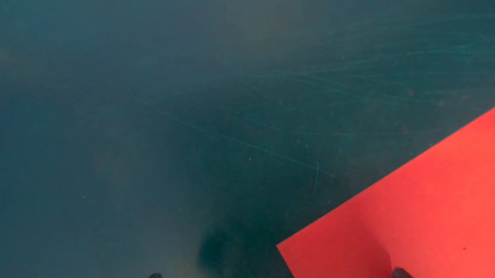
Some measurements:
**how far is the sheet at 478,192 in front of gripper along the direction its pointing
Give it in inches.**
0.4

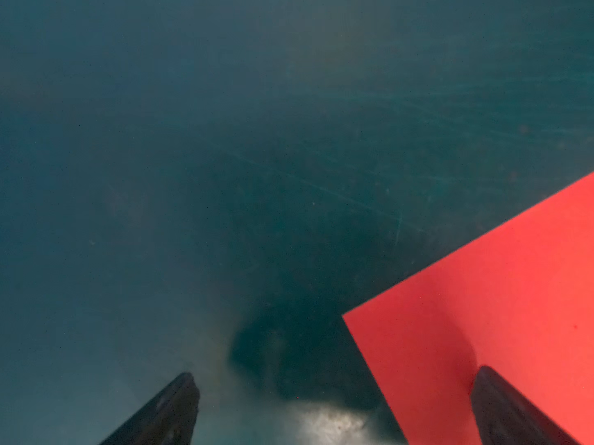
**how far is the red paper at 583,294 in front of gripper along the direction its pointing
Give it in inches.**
0.3

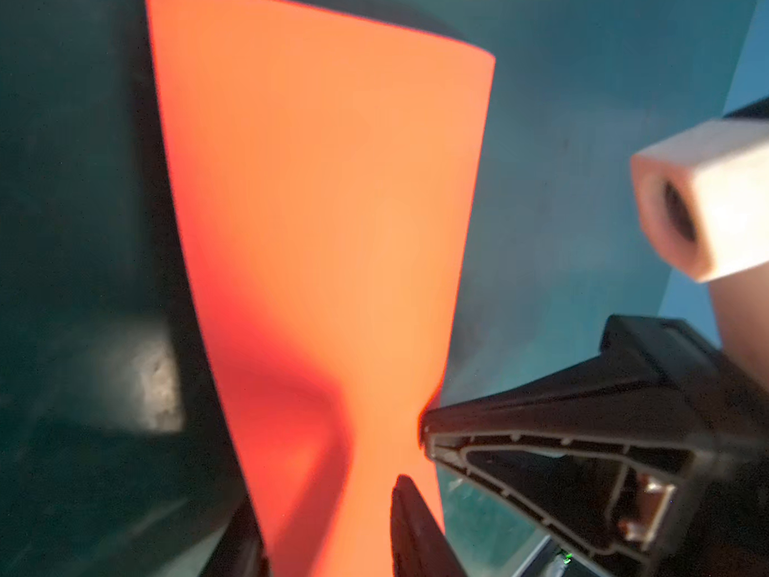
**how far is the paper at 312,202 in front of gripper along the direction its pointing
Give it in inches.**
0.7

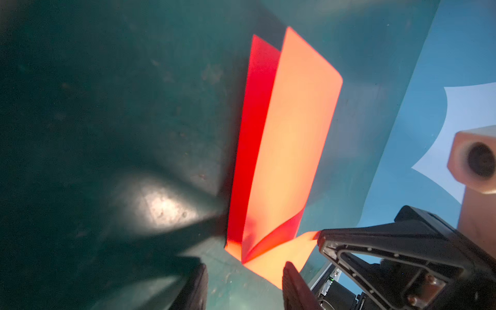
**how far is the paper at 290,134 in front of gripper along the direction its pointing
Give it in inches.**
1.5

